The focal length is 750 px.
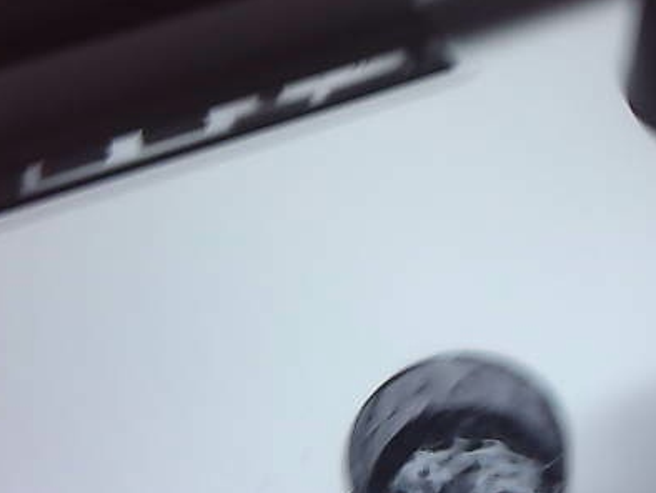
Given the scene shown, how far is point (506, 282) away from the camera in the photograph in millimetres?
413

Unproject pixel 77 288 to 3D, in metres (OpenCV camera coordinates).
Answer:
(-0.152, 0.026, 0.486)

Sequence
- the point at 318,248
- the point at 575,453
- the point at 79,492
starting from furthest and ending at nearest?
the point at 318,248
the point at 79,492
the point at 575,453

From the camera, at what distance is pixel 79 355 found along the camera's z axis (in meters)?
0.447

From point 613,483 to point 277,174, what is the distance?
0.990 feet

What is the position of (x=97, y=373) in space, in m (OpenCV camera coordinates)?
(-0.126, 0.071, 0.434)

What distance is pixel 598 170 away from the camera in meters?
0.456

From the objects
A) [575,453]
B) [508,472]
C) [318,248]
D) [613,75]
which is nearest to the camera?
[508,472]

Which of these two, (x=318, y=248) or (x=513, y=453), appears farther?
(x=318, y=248)

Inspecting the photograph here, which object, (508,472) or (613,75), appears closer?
(508,472)

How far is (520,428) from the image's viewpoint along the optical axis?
272 mm

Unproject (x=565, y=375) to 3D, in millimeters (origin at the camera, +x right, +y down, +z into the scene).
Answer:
(118, 64, 363)

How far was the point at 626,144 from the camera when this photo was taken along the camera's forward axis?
0.467 m

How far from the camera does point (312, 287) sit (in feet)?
1.454

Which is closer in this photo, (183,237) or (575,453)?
(575,453)

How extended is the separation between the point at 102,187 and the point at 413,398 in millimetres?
346

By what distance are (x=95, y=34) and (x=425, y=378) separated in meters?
0.435

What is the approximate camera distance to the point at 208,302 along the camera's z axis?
0.454 metres

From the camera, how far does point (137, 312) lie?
1.511 feet

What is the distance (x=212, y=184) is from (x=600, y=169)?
25.8 cm

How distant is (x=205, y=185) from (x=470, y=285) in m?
0.207

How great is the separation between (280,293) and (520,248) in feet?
0.465

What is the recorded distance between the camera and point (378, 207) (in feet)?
1.567
